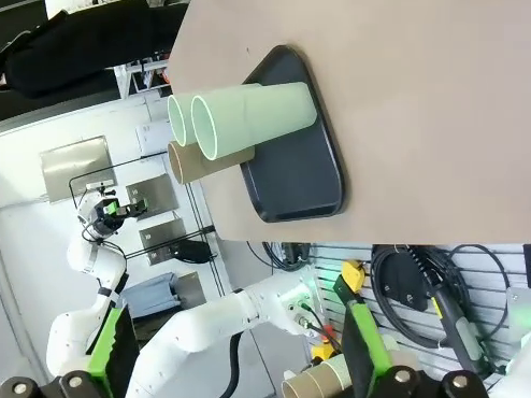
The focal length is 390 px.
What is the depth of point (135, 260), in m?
4.013
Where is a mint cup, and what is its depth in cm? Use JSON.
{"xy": [240, 117], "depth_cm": 47.5}
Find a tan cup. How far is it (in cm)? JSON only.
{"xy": [189, 162], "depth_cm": 70.4}
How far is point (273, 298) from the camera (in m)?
1.006
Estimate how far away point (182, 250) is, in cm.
406.8
